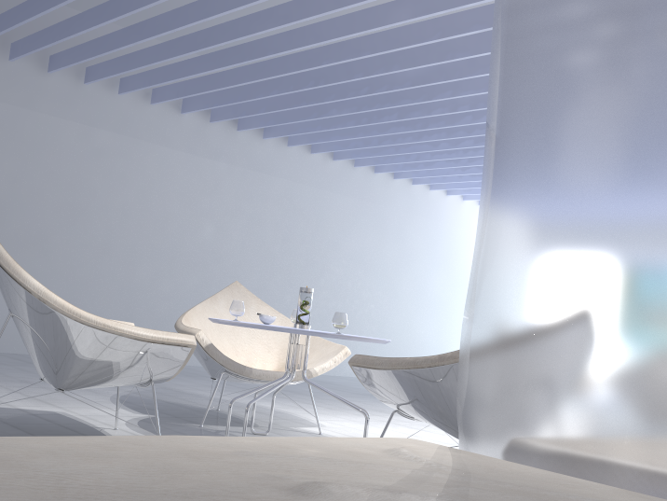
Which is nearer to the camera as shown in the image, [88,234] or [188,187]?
[88,234]

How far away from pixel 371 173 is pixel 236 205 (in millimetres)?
2077

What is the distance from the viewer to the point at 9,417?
3493 millimetres

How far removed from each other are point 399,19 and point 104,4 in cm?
210

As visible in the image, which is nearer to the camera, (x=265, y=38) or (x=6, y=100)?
(x=265, y=38)

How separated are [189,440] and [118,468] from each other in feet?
0.75

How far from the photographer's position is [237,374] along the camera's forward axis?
406 centimetres

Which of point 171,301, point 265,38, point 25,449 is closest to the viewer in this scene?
point 25,449

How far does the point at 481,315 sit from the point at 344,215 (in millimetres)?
8251

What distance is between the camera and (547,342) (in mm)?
1371

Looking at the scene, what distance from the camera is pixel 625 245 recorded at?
129cm

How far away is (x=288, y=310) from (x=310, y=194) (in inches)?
52.2

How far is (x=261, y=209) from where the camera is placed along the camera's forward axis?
8814 millimetres

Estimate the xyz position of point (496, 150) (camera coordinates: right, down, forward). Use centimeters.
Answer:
(29, -18, 150)

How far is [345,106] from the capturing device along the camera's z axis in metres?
7.45

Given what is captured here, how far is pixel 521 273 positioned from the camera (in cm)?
144

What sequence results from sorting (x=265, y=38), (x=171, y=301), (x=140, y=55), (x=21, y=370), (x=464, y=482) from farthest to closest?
(x=171, y=301)
(x=140, y=55)
(x=265, y=38)
(x=21, y=370)
(x=464, y=482)

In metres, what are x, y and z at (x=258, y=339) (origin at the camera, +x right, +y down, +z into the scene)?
(-0.42, 0.50, 4.63)

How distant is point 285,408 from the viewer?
5339 mm

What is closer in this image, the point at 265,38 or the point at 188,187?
the point at 265,38

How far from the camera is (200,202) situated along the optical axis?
8.27 m

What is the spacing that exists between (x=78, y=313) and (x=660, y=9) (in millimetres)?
2074

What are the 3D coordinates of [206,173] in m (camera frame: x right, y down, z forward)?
(-1.29, -0.78, 8.31)
